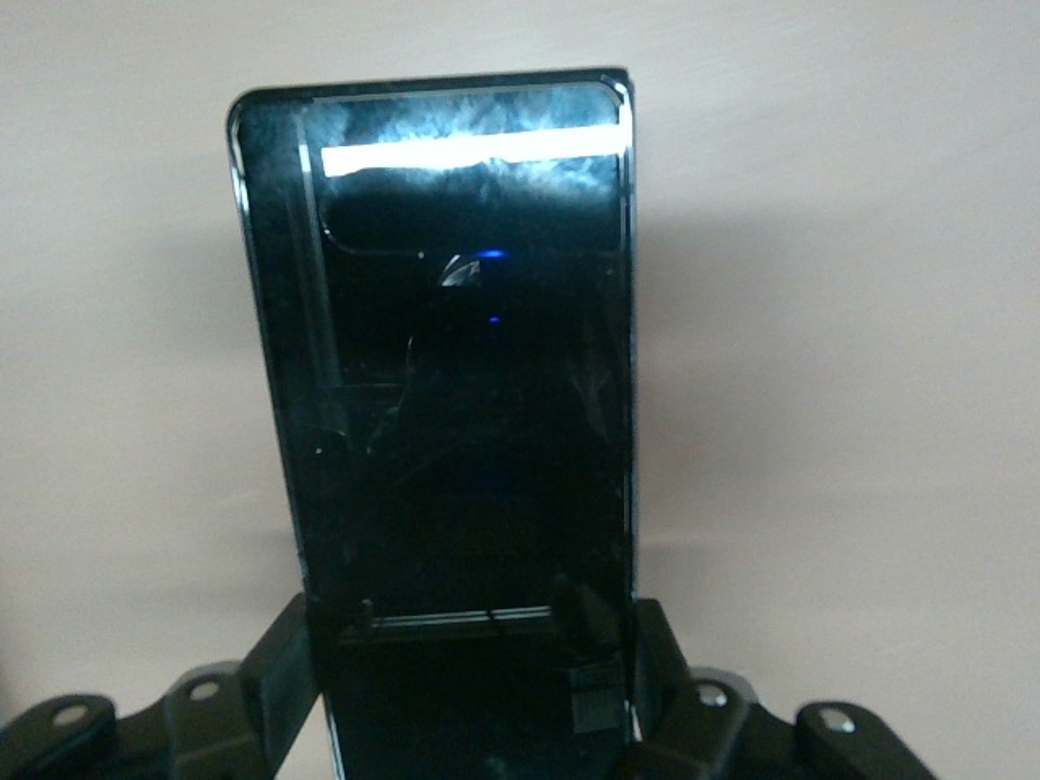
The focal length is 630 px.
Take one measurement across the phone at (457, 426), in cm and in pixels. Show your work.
Actual size ≈ 6.8 cm
Edge pixels: (279, 431), (633, 423)
Size in the image = √((633 − 279)² + (431 − 423)²) = 354 px
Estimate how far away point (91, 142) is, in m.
0.15
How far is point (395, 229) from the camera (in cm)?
10.9
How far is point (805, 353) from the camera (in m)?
0.16
